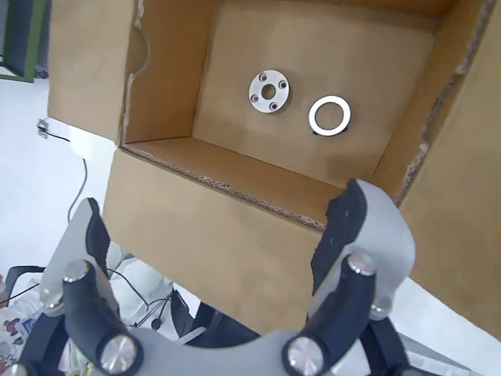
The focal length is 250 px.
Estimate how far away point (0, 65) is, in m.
1.458
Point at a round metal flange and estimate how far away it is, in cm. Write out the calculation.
Pixel: (270, 87)
Edges: (269, 69), (269, 112)
Apparent span = 112 − 69 = 43 px
Physical span ≈ 5.7 cm
Depth = focal length × physical span / apparent span = 250 × 5.7 / 43 = 33.1 cm
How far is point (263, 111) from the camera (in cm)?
34.3
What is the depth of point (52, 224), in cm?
181.1
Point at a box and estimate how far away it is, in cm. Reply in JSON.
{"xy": [167, 21], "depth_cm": 31.1}
